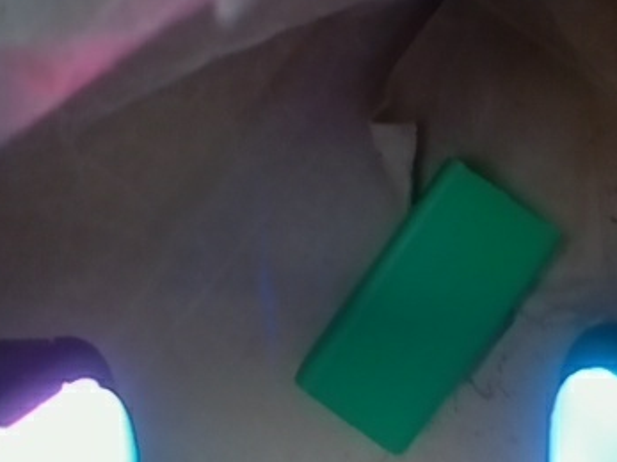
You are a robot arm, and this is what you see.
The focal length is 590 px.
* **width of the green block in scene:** 30 millimeters
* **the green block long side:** 60 millimeters
